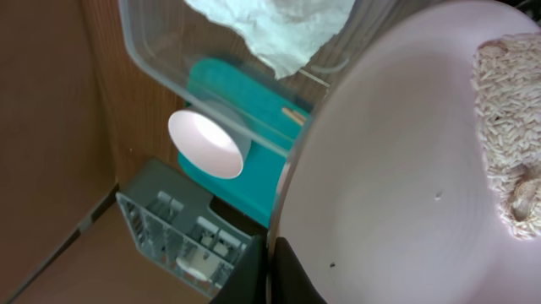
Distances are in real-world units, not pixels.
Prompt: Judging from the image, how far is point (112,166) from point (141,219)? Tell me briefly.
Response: Roughly 18.2cm in a straight line.

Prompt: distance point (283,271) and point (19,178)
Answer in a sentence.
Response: I'd say 58.8cm.

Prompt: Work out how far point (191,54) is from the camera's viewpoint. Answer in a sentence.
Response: It's 28.9cm away.

